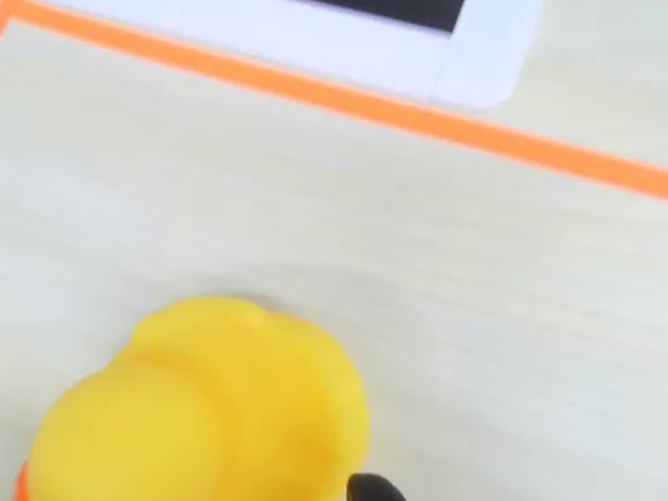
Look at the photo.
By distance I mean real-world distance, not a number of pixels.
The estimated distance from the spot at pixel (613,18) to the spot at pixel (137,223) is 16.1 cm.
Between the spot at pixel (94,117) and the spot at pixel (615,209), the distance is 17.5 cm.
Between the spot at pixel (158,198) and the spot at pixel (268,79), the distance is 5.6 cm.
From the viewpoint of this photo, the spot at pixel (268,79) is 22.2 cm away.
